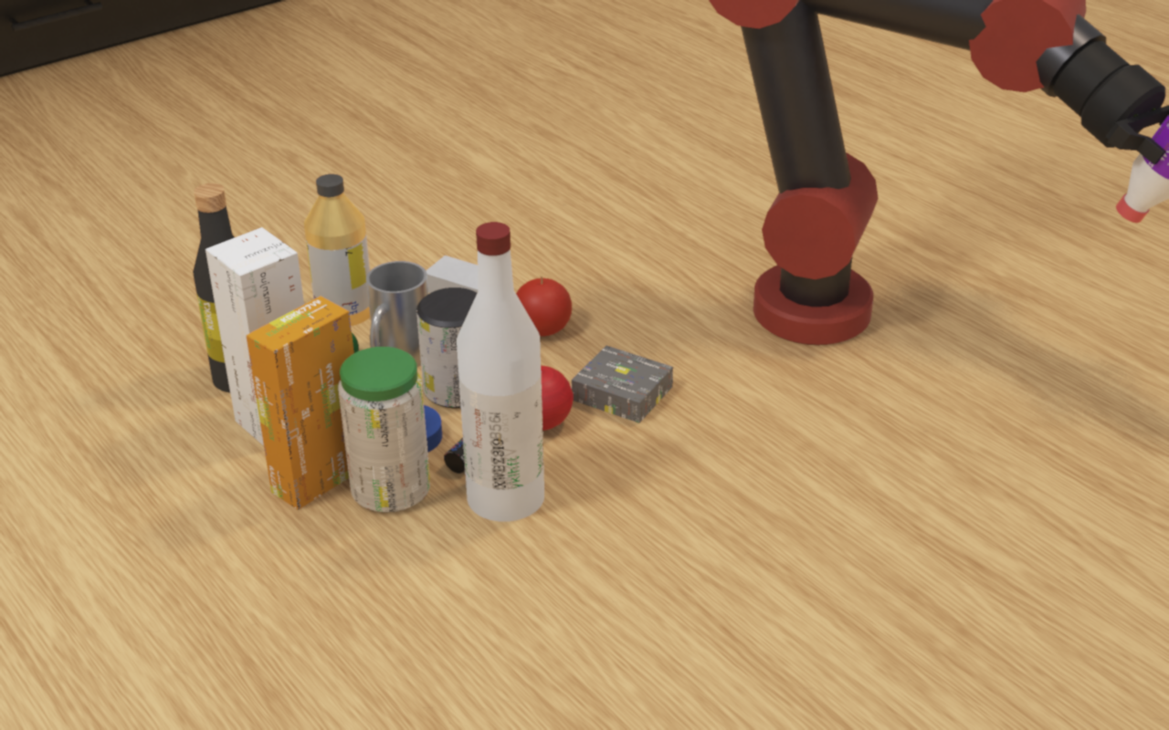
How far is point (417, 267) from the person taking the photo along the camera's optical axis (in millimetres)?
1677

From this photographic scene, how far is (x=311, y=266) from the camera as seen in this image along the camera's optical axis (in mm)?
1730

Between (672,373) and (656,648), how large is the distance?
388 millimetres

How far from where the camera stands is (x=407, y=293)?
1.637 meters

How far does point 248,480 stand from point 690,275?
600 millimetres

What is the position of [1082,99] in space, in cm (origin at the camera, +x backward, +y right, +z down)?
(-153.6, 49.7, -26.5)

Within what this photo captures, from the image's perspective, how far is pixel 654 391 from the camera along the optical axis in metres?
1.617

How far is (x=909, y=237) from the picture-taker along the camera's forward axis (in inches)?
75.37

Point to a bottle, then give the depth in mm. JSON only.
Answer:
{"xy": [500, 390], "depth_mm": 1392}

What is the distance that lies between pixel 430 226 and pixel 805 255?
1.695ft

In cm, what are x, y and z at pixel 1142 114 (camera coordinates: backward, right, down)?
(-152.5, 55.3, -24.8)

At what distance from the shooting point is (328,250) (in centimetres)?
170.2

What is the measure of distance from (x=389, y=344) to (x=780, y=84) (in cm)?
49.9

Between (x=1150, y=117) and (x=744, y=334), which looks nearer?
(x=1150, y=117)

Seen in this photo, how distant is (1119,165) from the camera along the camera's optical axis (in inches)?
81.30

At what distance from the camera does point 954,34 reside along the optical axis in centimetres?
156.5

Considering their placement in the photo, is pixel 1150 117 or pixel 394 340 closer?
pixel 1150 117

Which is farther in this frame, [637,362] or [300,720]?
[637,362]
